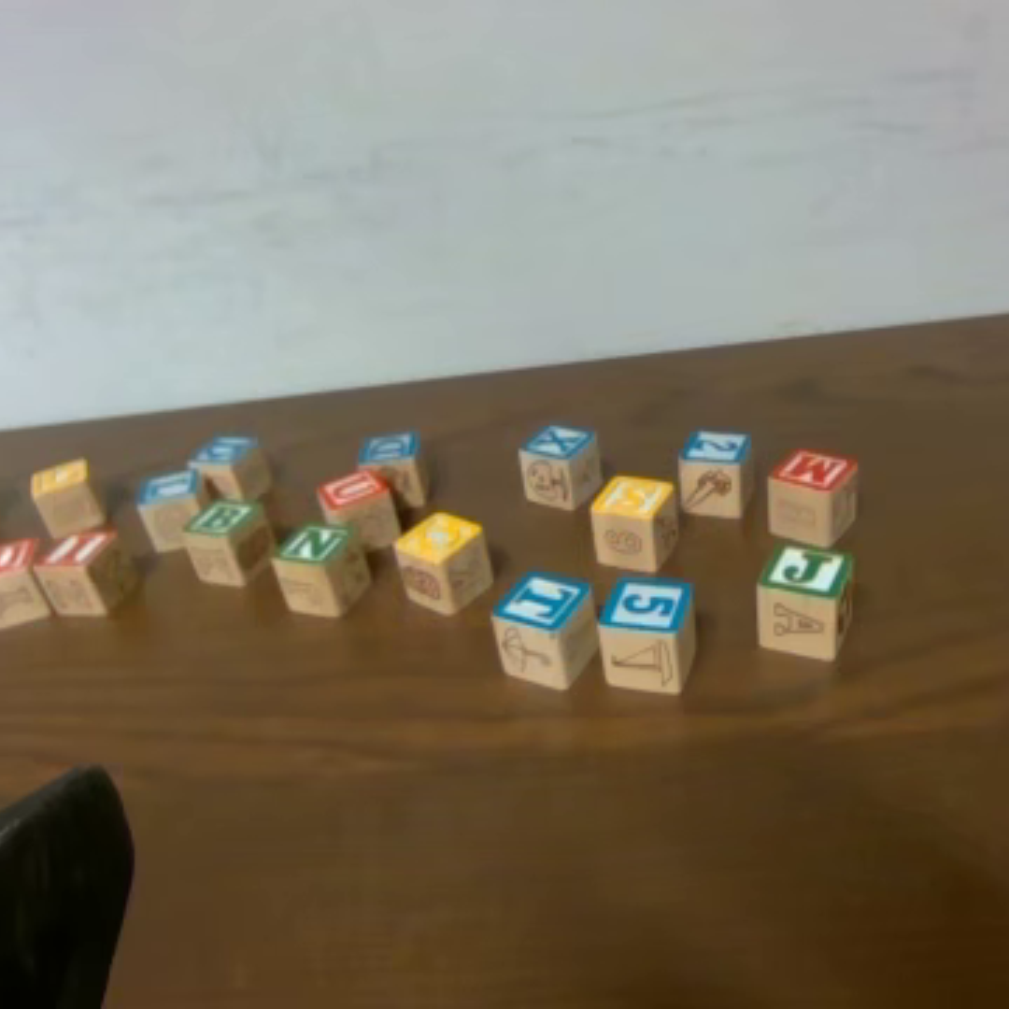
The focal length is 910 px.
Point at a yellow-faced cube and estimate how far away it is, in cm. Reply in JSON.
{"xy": [444, 556], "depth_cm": 38.6}
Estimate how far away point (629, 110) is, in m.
0.53
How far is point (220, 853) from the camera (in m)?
0.30
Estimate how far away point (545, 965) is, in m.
0.26
